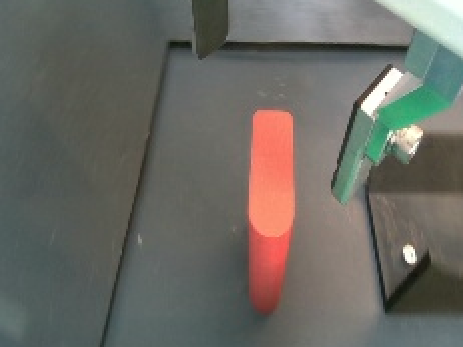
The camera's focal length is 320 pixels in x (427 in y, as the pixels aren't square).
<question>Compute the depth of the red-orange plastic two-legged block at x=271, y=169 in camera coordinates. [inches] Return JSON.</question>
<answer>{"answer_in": 6.8}</answer>
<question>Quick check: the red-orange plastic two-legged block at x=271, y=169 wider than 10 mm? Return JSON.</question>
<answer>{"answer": true}</answer>
